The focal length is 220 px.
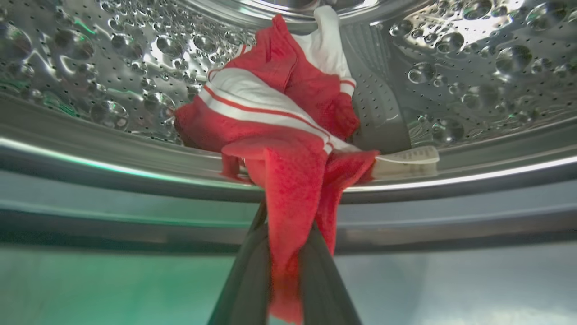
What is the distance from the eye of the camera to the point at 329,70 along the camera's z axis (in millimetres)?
210

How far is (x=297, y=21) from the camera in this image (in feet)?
0.87

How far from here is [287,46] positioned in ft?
0.71

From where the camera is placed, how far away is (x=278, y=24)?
22.8 centimetres

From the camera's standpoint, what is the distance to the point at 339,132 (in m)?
0.19
